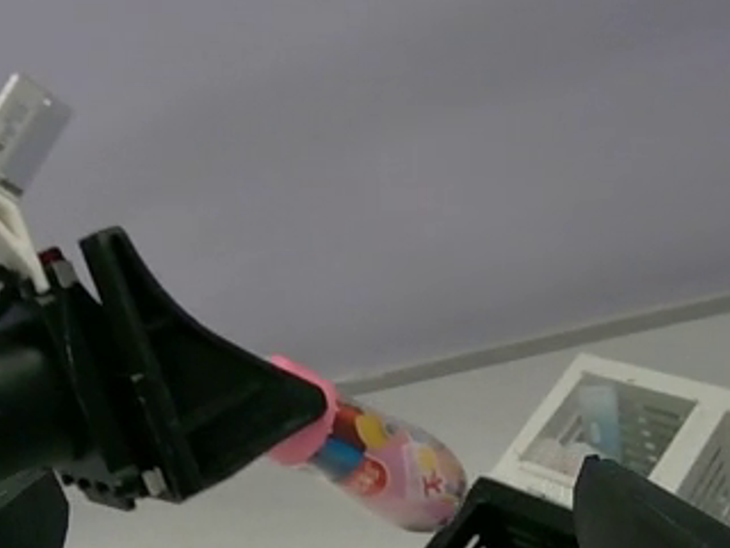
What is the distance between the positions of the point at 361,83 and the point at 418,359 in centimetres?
26.8

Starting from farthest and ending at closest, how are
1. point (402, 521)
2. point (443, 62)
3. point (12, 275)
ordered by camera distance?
point (443, 62), point (402, 521), point (12, 275)

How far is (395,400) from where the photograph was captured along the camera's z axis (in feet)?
2.59

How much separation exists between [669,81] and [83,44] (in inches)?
16.99

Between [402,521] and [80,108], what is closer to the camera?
[402,521]

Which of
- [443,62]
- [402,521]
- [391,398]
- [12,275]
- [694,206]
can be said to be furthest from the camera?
[391,398]

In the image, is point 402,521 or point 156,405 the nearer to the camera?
point 156,405

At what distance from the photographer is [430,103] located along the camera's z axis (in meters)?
0.69

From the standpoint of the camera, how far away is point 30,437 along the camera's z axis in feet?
0.99

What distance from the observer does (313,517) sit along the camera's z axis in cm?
71.5

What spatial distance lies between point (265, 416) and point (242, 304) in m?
0.48

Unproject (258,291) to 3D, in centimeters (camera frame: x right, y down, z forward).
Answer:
(-9.6, 1.6, 81.5)

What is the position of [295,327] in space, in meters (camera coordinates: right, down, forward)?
(-0.065, 0.051, 0.836)

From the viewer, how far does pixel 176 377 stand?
32.8 cm

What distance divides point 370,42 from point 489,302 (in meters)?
0.25

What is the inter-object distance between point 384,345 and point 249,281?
5.41 inches

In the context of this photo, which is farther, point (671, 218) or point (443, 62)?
point (671, 218)

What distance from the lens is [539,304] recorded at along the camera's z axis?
0.79m

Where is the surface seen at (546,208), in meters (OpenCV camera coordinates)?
(0.145, -0.051, 0.736)

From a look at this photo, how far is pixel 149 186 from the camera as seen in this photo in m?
0.76

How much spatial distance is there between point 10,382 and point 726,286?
0.62 meters

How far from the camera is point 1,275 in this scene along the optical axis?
12.20 inches

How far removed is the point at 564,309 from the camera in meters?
0.79
